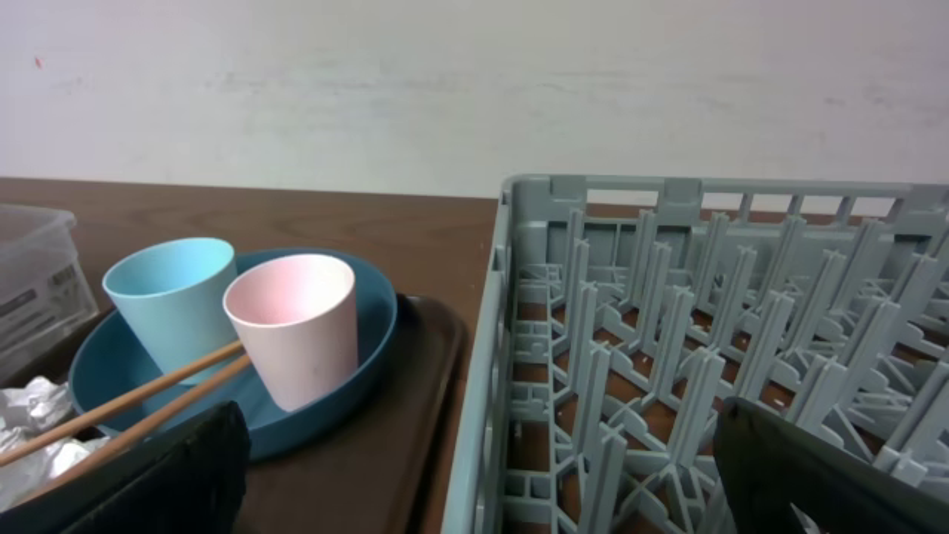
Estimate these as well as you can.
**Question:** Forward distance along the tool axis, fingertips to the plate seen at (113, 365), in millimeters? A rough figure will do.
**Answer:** 180 millimetres

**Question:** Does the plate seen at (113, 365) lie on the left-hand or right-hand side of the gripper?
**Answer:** left

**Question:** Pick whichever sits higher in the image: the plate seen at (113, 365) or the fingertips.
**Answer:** the plate seen at (113, 365)

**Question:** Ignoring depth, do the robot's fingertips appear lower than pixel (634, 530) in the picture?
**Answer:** no

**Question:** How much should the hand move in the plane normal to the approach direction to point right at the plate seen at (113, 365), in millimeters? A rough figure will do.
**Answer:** 232 millimetres to the left and 116 millimetres down

